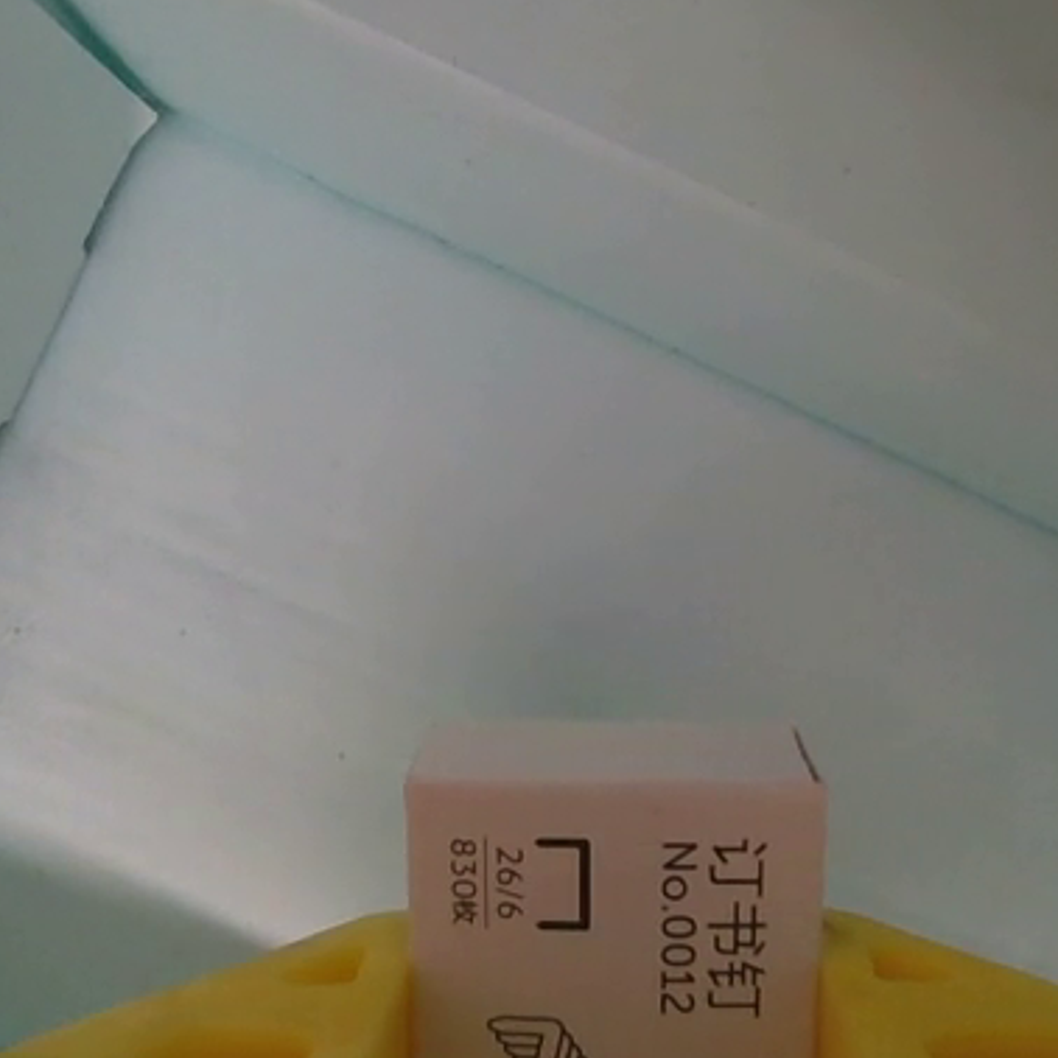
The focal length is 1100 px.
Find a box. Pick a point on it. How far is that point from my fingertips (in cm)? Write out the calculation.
Where the fingertips would meet: at (620, 962), depth ~ 9.3 cm
Box: at (614, 874), depth ~ 8.0 cm
Forward = object depth - fingertip depth = 8.0 - 9.3 = -1.3 cm
Right of the fingertips ~ 0.0 cm
Down from the fingertips ~ -1.2 cm
Straight-line distance = sqrt(forward**2 + right**2 + down**2) = sqrt((-1.3)**2 + 0.0**2 + (-1.2)**2) = 1.8 cm
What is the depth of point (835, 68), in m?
0.103
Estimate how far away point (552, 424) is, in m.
0.118
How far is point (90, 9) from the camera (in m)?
0.096
